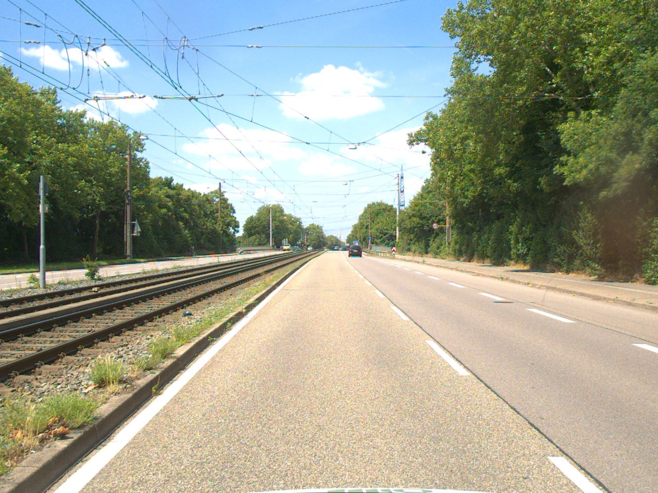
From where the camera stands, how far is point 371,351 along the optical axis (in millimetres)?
9622

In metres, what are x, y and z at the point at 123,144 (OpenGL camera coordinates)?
(-22.03, 10.44, -71.62)

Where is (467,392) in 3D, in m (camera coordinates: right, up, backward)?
(1.47, -1.47, -6.98)

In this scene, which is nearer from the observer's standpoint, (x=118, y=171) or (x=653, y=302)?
(x=653, y=302)

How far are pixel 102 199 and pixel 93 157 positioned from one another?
275 inches

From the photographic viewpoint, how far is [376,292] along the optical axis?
21046 mm

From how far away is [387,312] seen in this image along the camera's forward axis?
1501 cm

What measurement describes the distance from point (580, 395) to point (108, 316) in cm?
1095

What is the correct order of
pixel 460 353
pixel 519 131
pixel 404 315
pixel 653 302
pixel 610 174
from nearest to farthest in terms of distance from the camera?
1. pixel 460 353
2. pixel 404 315
3. pixel 653 302
4. pixel 610 174
5. pixel 519 131

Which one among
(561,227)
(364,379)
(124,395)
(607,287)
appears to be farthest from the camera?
(561,227)

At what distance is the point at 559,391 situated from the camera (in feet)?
22.9

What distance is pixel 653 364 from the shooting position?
8.83m

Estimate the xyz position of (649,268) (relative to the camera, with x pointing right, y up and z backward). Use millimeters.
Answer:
(11806, -784, -24177)

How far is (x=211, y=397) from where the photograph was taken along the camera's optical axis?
6.69 meters

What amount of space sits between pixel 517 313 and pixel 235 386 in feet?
32.1

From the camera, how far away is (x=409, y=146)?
59268 millimetres

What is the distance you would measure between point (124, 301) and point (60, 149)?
142 feet

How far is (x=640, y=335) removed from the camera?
38.9 feet

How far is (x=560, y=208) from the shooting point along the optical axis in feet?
117

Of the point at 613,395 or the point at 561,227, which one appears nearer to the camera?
the point at 613,395

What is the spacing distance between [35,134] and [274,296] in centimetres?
4639

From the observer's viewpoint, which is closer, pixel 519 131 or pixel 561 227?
pixel 561 227

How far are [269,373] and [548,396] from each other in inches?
125
